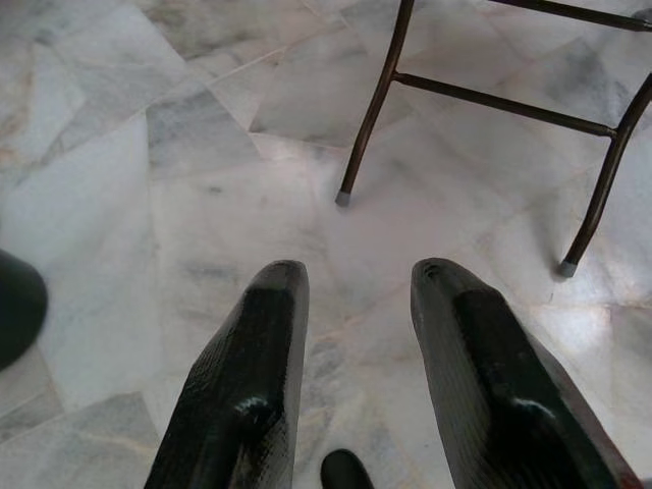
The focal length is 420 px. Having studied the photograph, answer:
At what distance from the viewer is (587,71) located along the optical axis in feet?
2.841

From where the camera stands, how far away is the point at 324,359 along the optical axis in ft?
2.278

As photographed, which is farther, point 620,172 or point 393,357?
point 620,172

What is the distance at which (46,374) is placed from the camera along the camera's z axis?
2.402 feet

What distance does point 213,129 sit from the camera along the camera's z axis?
873 millimetres

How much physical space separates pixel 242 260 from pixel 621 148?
0.656 meters

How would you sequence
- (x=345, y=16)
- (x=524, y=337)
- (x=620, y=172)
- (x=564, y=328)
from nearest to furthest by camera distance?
(x=524, y=337) → (x=564, y=328) → (x=620, y=172) → (x=345, y=16)

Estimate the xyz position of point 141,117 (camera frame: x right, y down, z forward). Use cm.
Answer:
(-41.1, -27.9, 89.2)

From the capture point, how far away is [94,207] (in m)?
0.838

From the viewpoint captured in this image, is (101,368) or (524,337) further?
(101,368)

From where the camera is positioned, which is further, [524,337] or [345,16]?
[345,16]

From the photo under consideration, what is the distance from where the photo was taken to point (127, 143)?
876mm

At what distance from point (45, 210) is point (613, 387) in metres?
1.088

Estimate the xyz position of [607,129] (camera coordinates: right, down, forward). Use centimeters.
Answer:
(43.9, -18.6, 65.8)

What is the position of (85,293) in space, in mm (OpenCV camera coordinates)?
(-465, 89, 782)

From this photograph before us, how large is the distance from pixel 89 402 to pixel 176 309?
20.8 centimetres

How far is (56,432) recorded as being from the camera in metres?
0.693

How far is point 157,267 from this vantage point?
0.783 m

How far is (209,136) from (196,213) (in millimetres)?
175

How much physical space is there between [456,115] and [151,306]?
2.329 ft

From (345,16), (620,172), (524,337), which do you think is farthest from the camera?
(345,16)

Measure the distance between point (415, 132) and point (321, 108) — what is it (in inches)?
7.97

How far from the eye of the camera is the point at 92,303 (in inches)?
30.43
